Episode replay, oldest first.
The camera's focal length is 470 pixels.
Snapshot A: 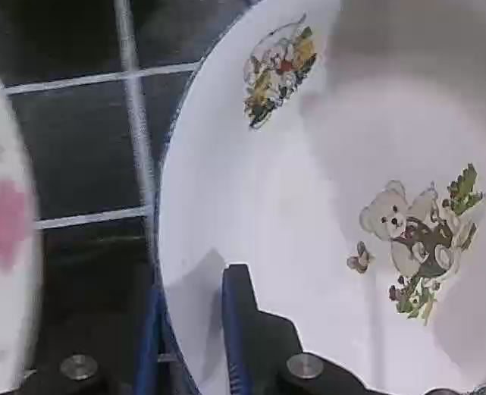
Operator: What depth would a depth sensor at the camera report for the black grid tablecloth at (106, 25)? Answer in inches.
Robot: 6.1
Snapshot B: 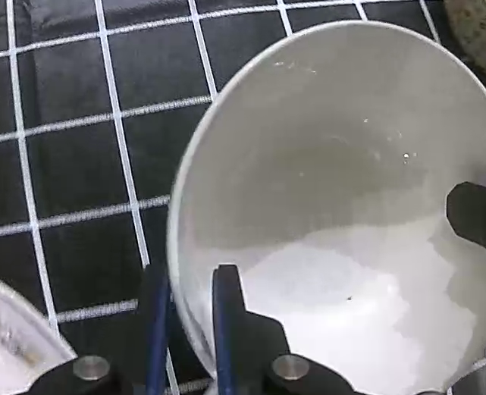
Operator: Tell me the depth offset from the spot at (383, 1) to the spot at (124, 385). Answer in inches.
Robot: -7.7
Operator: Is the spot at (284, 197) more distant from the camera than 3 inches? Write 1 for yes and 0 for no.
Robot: 1
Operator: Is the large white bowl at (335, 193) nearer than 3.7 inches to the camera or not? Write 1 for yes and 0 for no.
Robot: 0
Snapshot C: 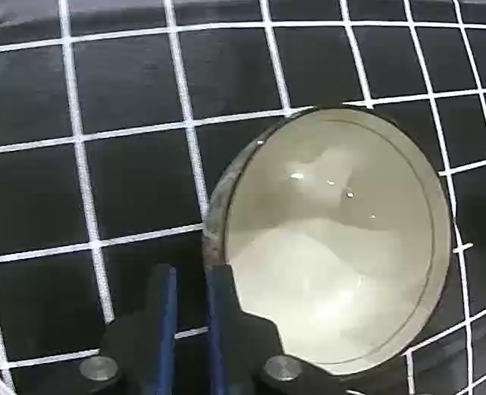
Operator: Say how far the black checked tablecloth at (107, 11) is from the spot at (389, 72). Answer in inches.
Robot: 7.2
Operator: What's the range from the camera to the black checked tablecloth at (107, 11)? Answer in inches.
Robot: 8.9
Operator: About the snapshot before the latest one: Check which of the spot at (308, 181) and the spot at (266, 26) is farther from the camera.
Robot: spot at (266, 26)
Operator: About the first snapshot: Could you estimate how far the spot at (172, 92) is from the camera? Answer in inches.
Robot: 6.1
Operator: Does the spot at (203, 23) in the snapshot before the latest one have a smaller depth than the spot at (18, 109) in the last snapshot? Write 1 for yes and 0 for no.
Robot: 0
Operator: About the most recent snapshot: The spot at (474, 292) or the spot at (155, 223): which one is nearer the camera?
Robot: spot at (155, 223)
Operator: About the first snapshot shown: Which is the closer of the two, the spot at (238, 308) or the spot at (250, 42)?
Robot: spot at (238, 308)
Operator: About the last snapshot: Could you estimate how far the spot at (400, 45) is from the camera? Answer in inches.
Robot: 11.6
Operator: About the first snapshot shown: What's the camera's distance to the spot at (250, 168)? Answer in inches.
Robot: 5.8
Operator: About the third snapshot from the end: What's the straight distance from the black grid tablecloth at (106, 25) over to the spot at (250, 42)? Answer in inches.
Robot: 2.3
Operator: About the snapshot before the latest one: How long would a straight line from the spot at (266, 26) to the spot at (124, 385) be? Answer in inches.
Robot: 8.8
